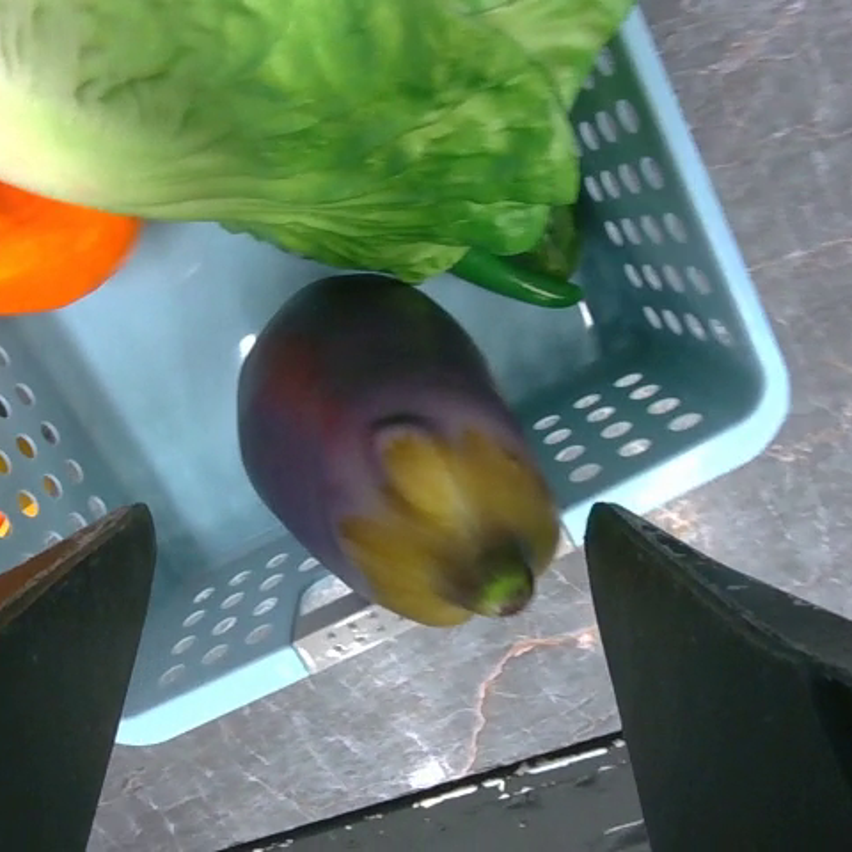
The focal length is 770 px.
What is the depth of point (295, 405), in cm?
17.0
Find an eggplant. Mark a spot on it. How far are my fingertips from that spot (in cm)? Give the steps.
Where the fingertips would meet: pixel (369, 524), depth ≈ 14.9 cm
Eggplant: pixel (391, 465), depth ≈ 14.5 cm
Forward = object depth - fingertip depth = 14.5 - 14.9 = -0.4 cm
Right of the fingertips ≈ 0.4 cm
Down from the fingertips ≈ -1.1 cm
Distance = √(forward² + right² + down²) = √((-0.4)² + 0.4² + (-1.1)²) = 1.2 cm
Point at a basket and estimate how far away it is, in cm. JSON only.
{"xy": [71, 400], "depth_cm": 27.4}
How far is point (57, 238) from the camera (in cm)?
20.5
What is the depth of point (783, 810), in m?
0.077
